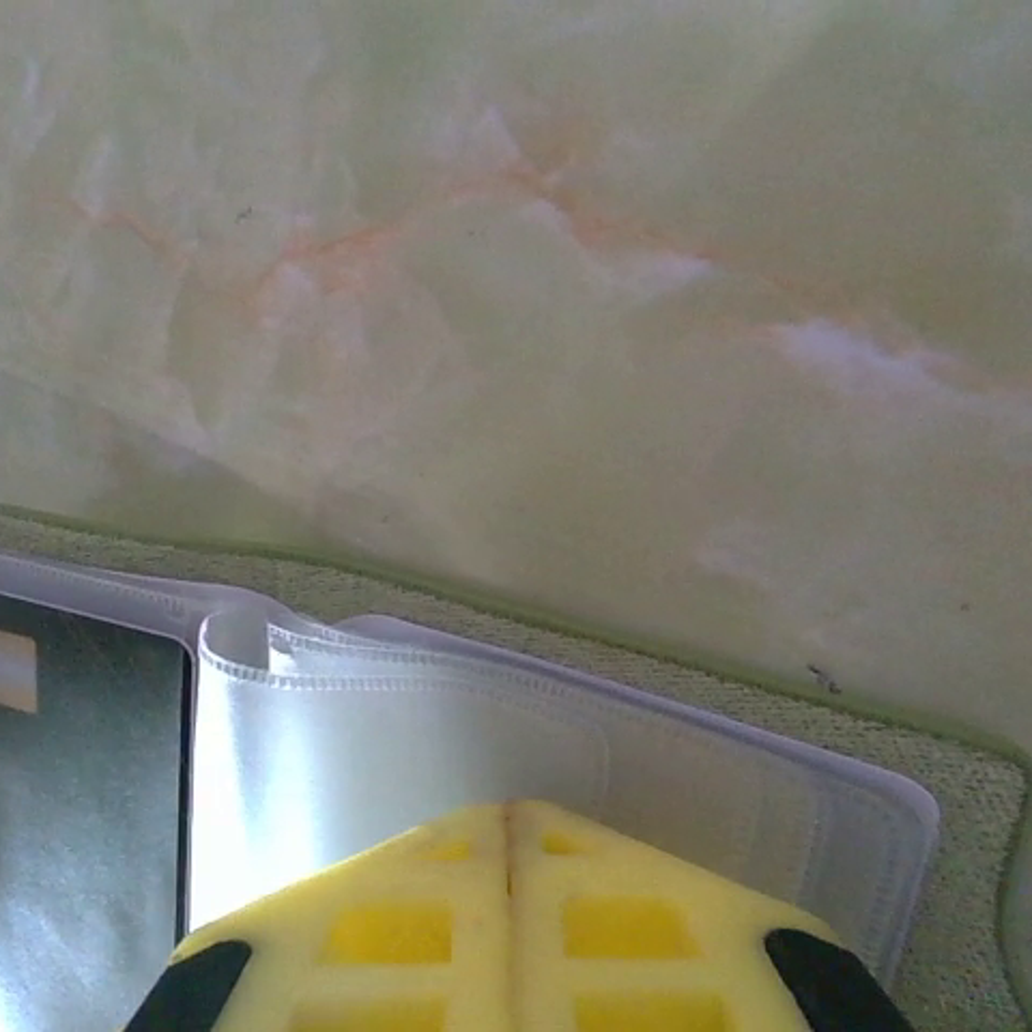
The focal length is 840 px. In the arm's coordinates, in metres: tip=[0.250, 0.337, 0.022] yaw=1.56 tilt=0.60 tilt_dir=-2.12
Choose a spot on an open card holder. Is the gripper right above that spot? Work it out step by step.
Open card holder: at (970, 785)
Spot straight below the gripper: (545, 811)
Error right in the image ≈ 0.045 m
Error up in the image ≈ 0.012 m
Image right, in the arm's axes = (cos(yaw), sin(yaw)) = (cos(1.56), sin(1.56)) = (0.011, 1.000)
Image up, in the arm's axes = (-sin(yaw), cos(yaw)) = (-1.000, 0.011)
Move = error right × image right + error up × image up = 0.045 × (0.011, 1.000) + 0.012 × (-1.000, 0.011) = (-0.012, 0.045) m
New position = tip + move = (0.250, 0.337) + (-0.012, 0.045) = (0.238, 0.382) m
Distance to move = √((-0.012)² + 0.045²) = 0.047 m
Lined up (within 0.02 m)? 0.047 ≥ 0.02, so no
